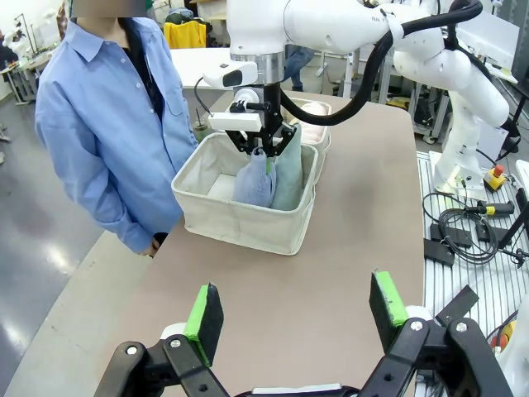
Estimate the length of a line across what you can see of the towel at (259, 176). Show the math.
Physical size ≈ 7.5 cm
Edges: (238, 172), (275, 180)
Size in pixels = √((275 − 238)² + (180 − 172)²) = 38 px
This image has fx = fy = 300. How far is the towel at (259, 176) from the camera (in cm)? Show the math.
Depth = focal length × physical size / size in pixels = 300 × 7.5 / 38 = 59.2 cm
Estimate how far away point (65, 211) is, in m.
2.01
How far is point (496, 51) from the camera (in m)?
1.57
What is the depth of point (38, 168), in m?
2.45
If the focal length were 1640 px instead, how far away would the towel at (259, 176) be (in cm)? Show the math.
Depth = focal length × physical size / size in pixels = 1640 × 7.5 / 38 = 323.7 cm
